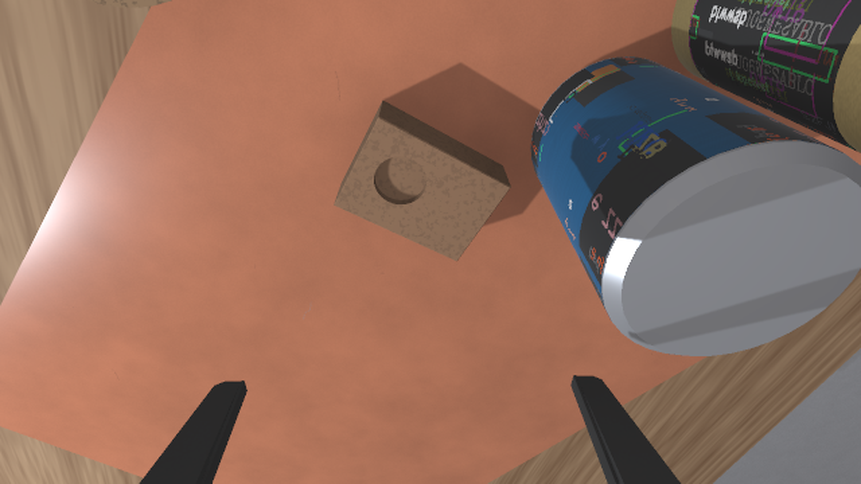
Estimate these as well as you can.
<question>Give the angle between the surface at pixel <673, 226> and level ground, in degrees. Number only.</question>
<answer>0</answer>
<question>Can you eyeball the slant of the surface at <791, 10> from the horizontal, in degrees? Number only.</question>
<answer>90</answer>
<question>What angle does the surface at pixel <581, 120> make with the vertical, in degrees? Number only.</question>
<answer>0</answer>
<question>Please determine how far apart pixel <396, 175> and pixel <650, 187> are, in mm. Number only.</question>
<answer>115</answer>
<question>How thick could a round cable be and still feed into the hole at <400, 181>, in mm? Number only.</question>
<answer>24</answer>
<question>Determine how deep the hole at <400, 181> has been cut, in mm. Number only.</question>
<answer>4</answer>
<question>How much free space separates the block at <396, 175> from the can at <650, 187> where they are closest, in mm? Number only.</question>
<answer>14</answer>
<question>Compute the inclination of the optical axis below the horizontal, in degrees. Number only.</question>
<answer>57</answer>
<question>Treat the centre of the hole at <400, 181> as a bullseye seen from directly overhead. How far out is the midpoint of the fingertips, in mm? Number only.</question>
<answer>21</answer>
